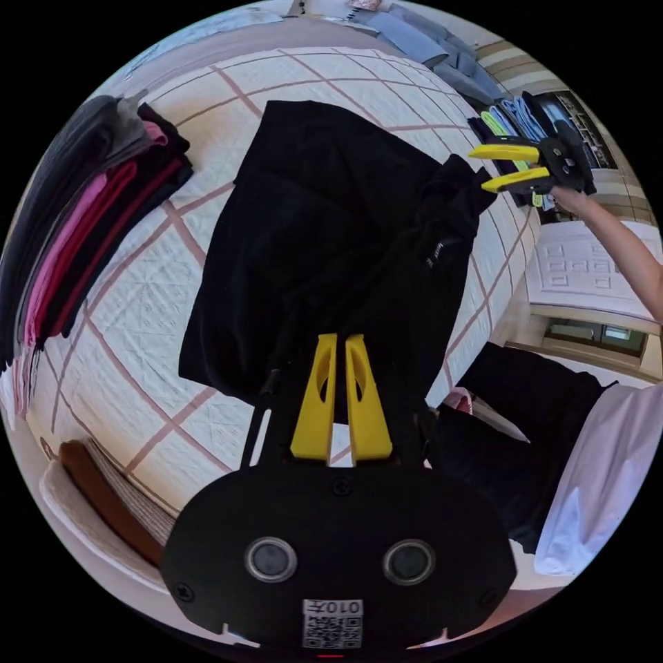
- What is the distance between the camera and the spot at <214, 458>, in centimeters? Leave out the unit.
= 18.9
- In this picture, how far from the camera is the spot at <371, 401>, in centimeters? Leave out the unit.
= 7.9
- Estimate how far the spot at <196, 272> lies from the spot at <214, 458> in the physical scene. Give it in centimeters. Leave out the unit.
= 22.1
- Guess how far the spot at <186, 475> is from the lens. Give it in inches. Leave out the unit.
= 7.0
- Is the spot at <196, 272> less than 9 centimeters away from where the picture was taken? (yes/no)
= no
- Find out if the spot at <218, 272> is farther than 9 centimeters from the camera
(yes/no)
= yes
